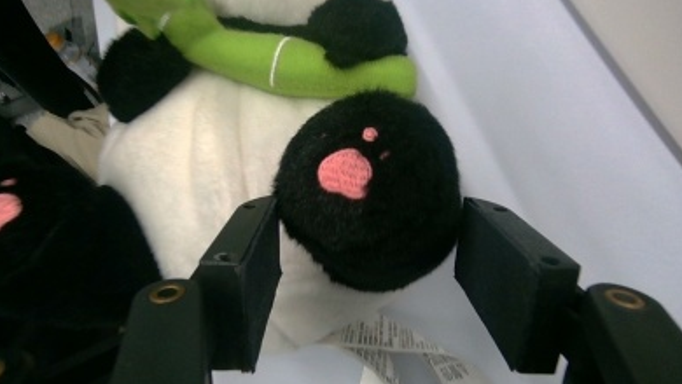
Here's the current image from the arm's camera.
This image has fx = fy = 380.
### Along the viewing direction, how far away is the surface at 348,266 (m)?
That's 0.111 metres.

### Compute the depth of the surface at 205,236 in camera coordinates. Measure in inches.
Somewhere near 5.9 inches.

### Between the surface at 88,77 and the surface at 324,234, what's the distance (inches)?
Approximately 51.7 inches.

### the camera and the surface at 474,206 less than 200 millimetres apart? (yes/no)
Yes

